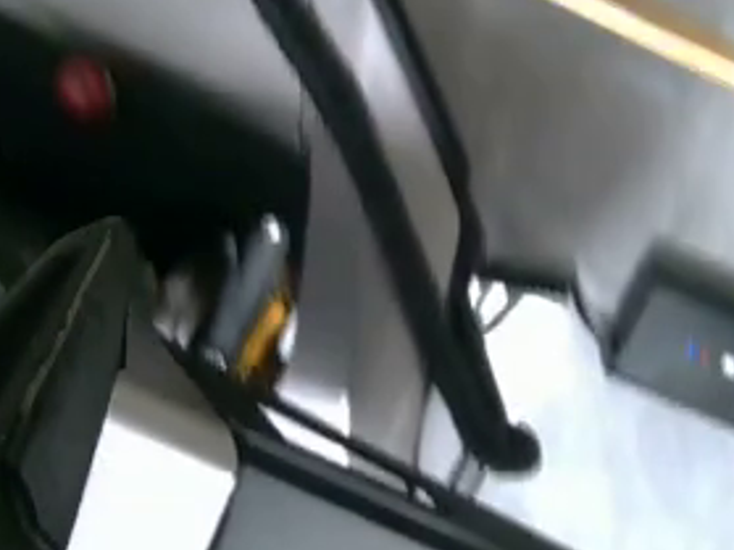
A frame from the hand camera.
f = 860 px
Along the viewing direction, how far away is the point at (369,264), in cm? ~50.5 centimetres
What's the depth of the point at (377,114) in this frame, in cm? ~48.4 centimetres
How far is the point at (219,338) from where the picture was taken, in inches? ~26.6 inches
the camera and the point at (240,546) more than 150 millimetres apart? yes
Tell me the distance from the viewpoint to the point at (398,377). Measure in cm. ~53.9 centimetres
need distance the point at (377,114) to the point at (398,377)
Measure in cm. ~16.6 centimetres
